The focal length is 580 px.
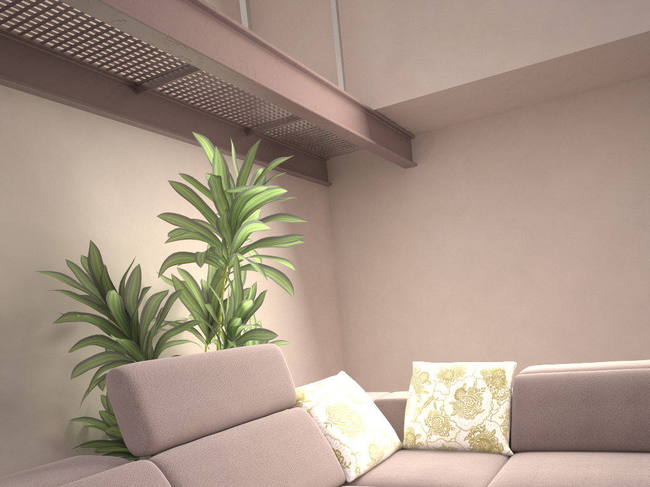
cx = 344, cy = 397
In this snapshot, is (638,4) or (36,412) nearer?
(36,412)

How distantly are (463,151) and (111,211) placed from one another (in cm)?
242

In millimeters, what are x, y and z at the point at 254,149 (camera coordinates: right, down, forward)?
(-374, -1026, 2387)

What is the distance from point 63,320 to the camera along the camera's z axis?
2106 mm

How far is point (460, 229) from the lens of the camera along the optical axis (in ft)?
13.2

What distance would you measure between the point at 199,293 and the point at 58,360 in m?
0.70

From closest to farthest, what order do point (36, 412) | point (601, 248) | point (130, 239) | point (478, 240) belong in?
1. point (36, 412)
2. point (130, 239)
3. point (601, 248)
4. point (478, 240)

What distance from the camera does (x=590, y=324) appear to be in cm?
374

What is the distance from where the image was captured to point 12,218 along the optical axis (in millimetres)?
2231

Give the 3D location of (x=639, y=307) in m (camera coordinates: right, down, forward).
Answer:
(1.84, -0.56, 3.59)

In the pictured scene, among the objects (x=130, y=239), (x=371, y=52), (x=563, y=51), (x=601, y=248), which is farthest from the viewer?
(x=601, y=248)

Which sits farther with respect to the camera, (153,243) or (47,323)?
(153,243)

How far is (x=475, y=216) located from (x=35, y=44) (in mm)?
2712

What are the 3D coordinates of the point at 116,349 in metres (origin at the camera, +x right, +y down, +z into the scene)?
(-0.88, -0.19, 2.22)

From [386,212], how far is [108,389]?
3118mm

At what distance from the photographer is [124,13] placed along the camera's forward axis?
5.93 ft

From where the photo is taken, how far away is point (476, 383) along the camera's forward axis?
8.34 feet

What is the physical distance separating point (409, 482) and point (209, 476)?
0.81m

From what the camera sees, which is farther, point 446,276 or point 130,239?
point 446,276

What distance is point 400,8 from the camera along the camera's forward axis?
3.30 metres

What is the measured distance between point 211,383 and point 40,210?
3.88ft

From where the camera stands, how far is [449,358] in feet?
13.8

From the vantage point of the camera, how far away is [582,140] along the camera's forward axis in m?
3.58
